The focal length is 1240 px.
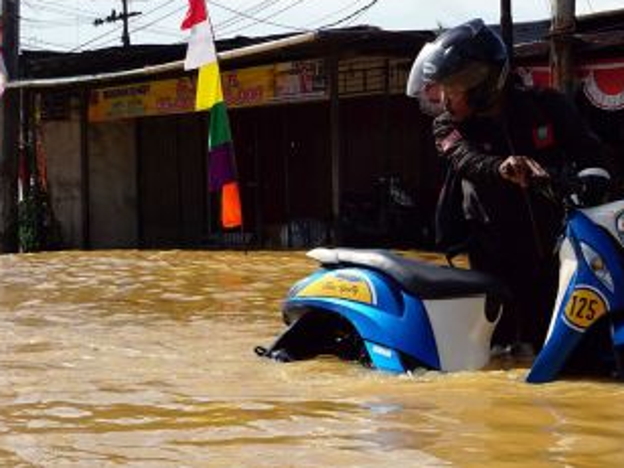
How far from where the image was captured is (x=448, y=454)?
3.69 metres

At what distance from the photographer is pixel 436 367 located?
498 cm

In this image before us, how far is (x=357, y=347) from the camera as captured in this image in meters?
5.85

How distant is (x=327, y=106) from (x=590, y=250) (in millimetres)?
14777

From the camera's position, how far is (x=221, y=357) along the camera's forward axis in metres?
6.17

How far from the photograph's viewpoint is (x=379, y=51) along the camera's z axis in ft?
53.2

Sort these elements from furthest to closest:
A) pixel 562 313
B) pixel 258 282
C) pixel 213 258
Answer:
pixel 213 258 → pixel 258 282 → pixel 562 313

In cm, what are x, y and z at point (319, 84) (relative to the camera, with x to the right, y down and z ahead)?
(11, -218, 1817)

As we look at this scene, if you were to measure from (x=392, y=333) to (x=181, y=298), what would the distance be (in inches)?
208

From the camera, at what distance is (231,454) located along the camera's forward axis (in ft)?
12.5

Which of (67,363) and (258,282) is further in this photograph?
(258,282)

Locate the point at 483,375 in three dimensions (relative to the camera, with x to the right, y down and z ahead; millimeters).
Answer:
(685, 568, 4925)

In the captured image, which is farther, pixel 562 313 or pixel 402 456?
pixel 562 313

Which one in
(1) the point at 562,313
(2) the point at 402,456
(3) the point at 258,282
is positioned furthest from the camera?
(3) the point at 258,282

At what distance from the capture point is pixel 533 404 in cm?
438

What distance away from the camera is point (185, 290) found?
36.3 ft

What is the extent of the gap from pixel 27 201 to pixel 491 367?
1782cm

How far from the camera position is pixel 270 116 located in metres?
20.3

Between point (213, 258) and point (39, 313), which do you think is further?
point (213, 258)

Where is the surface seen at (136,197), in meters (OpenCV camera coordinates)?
(-3.08, -0.64, 22.29)

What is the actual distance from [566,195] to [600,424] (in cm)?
103

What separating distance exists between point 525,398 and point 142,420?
1383mm

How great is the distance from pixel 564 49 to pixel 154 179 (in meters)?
11.0
